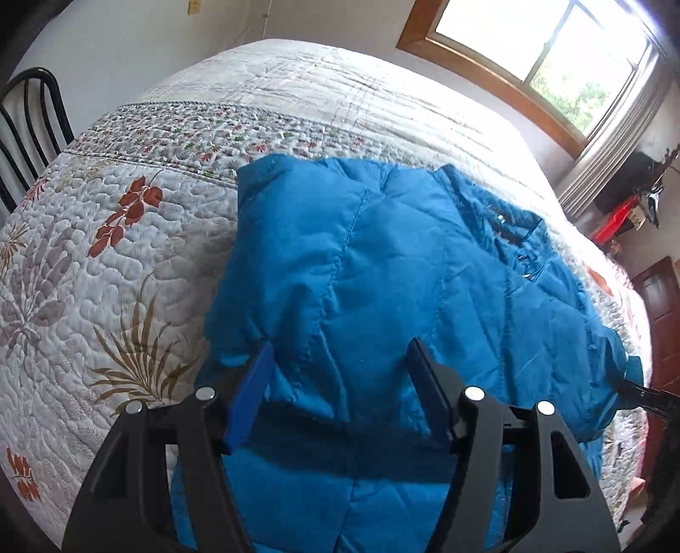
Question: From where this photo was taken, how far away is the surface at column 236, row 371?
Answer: 3.4 inches

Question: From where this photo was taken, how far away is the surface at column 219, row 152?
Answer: 9.8 inches

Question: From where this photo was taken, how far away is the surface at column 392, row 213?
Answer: 6.5 inches

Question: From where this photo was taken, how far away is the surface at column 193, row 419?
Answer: 2.3 inches

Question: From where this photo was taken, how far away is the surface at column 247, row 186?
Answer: 6.3 inches

